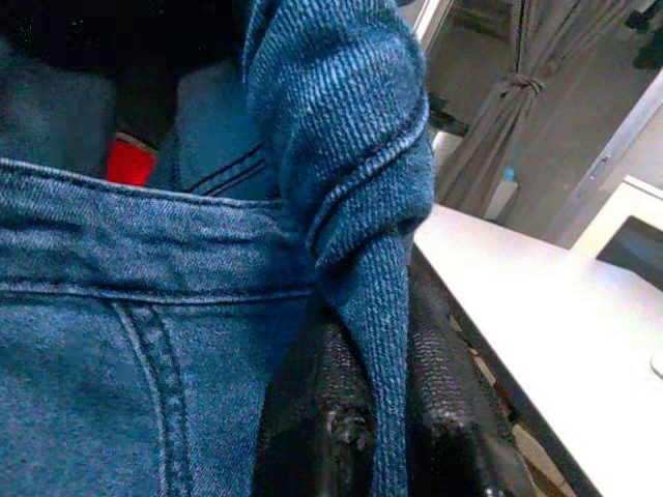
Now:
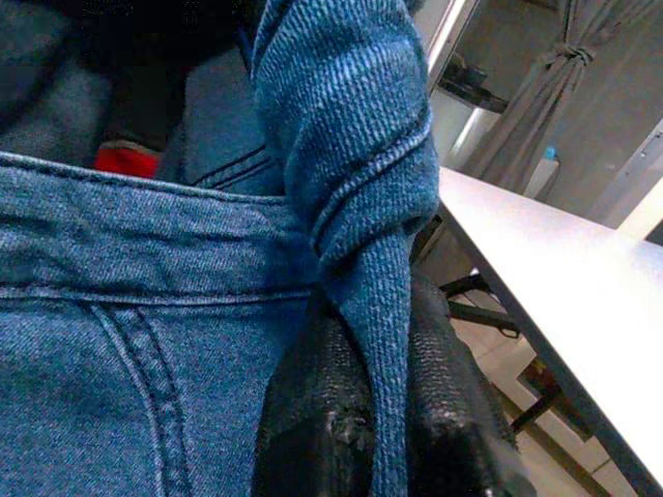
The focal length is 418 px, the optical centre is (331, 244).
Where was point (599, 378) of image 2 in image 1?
[556, 402]
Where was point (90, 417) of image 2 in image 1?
moved
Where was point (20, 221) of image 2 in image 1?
moved
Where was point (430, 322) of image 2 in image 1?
on the gripper
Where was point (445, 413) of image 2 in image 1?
on the gripper
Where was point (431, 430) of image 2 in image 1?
on the gripper
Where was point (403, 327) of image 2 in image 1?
on the gripper
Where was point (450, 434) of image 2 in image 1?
on the gripper
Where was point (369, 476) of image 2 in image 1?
on the gripper
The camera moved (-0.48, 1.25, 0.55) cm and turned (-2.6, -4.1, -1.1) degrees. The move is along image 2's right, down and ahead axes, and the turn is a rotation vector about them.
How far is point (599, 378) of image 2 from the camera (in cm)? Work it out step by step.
Same point in image 1: (556, 402)
Lens distortion: small
Corrected for the turn = (556, 402) rotated by (2.6, 4.1, 1.1) degrees = (589, 391)
Shift in y = 391 - 378 = 13 px
Pixels from centre = 391 - 244 = 147 px
Depth = (focal length * move down - pixels from centre * move ahead) / shift = (418 * 1.25 - 147 * 0.55) / 13 = (522.5 - 80.85) / 13 = 441.65 / 13 = 34.0 cm
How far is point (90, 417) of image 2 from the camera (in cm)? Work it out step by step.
Same point in image 1: it moved, so can't triangulate
Depth by eye ~ 8.8 cm
